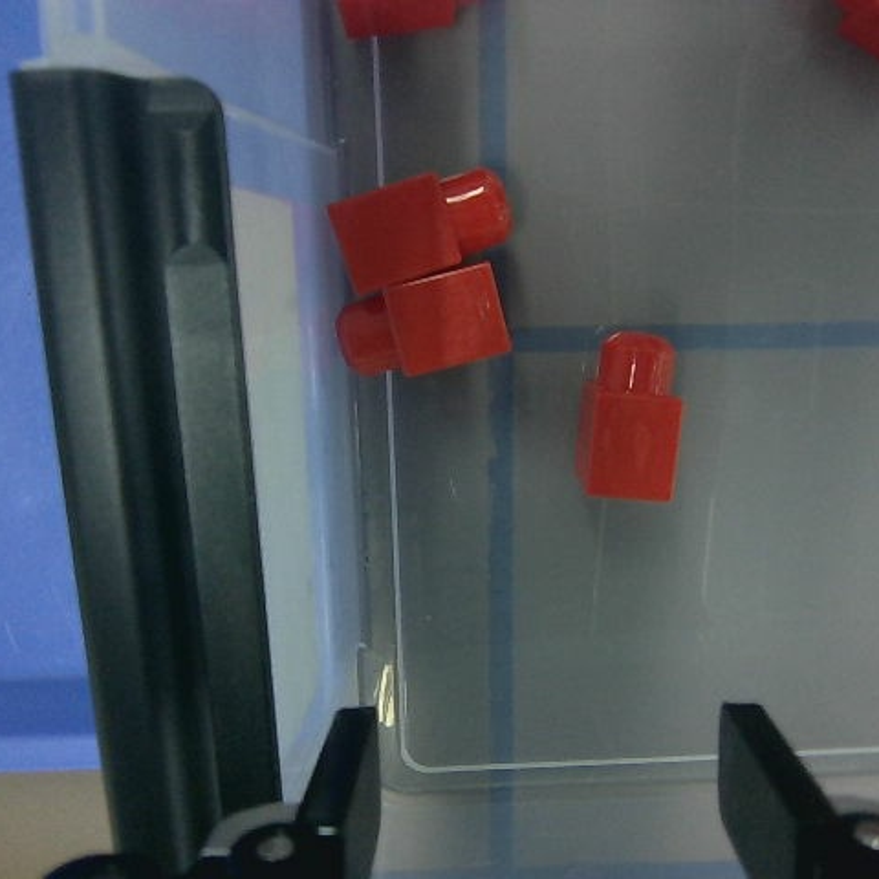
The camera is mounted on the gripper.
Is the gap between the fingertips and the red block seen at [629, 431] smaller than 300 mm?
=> Yes.
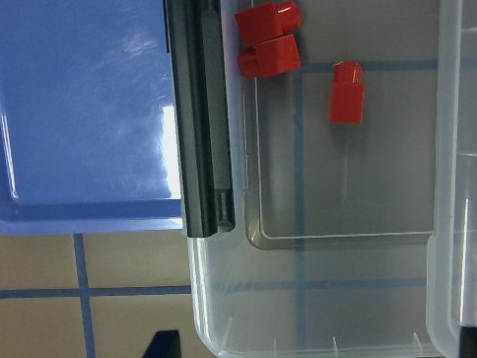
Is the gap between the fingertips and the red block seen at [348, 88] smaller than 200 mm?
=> No.
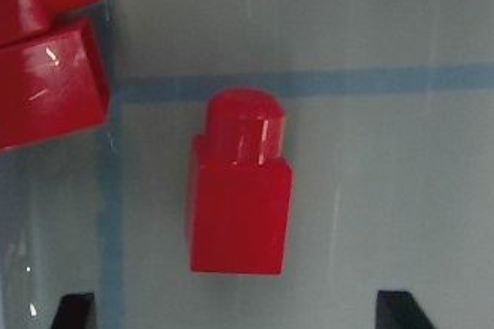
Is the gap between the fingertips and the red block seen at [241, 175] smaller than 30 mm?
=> No.
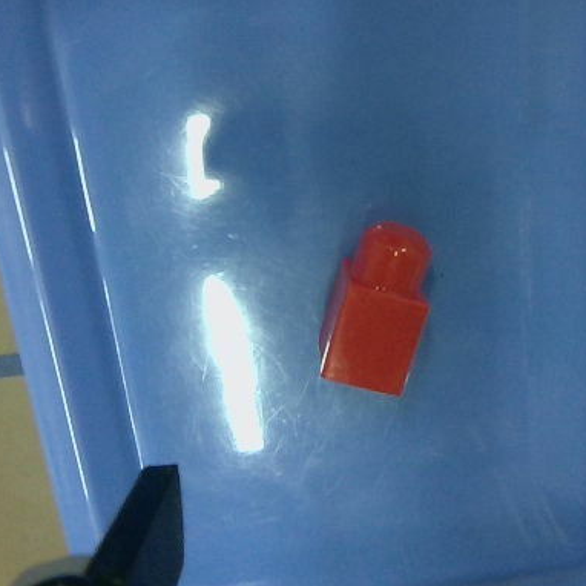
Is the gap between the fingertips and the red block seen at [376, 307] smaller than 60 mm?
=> No.
